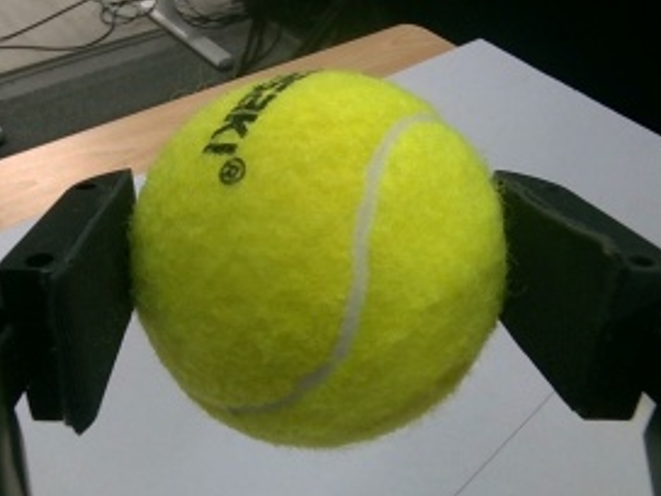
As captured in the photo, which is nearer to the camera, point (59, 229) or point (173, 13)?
point (59, 229)

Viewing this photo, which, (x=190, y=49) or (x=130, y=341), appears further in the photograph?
(x=190, y=49)

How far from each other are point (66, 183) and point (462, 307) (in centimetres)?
39.3

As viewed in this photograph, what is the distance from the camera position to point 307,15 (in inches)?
72.03

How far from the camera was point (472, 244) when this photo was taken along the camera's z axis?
0.290 ft

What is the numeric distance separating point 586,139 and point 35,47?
1.826 meters

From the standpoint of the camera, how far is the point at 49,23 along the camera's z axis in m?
1.845

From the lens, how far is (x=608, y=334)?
84 mm

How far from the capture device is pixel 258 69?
71.56 inches

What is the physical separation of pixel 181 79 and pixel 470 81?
4.537 ft

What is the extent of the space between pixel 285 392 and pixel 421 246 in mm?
32

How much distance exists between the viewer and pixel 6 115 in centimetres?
143.8

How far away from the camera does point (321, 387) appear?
0.275 ft

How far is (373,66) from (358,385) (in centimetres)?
56.5

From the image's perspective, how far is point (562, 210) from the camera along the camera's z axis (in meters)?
0.096

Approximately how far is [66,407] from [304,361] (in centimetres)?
3.8

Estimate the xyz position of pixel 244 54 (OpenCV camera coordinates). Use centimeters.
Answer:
(-31.5, -69.9, 188.2)

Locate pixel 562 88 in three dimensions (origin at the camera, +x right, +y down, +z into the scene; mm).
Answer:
(243, -168, 583)

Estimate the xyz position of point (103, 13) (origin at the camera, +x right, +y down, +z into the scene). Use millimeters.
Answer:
(-880, -910, 1953)

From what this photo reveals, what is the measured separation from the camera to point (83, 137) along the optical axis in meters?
0.441

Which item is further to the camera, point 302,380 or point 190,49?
point 190,49

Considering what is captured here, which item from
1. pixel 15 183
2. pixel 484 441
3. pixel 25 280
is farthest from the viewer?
pixel 15 183

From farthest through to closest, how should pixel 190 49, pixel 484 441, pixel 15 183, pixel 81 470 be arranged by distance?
pixel 190 49 > pixel 15 183 > pixel 484 441 > pixel 81 470
